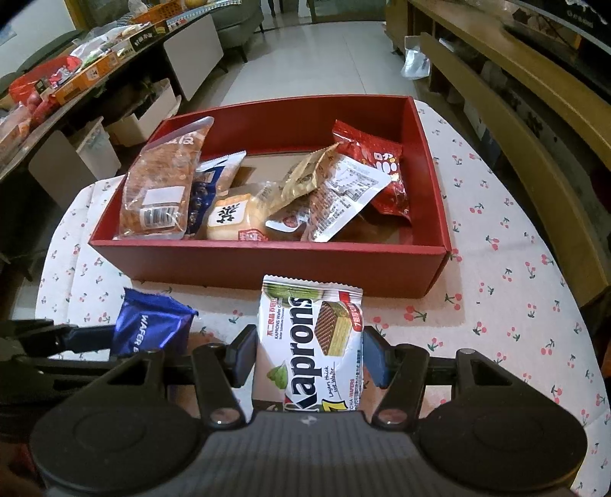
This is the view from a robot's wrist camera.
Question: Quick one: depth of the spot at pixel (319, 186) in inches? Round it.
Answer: approx. 8 inches

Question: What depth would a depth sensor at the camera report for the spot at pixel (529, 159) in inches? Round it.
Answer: approx. 9 inches

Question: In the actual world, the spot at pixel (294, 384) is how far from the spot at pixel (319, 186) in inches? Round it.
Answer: approx. 5 inches

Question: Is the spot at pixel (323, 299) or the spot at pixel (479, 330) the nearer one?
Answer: the spot at pixel (323, 299)

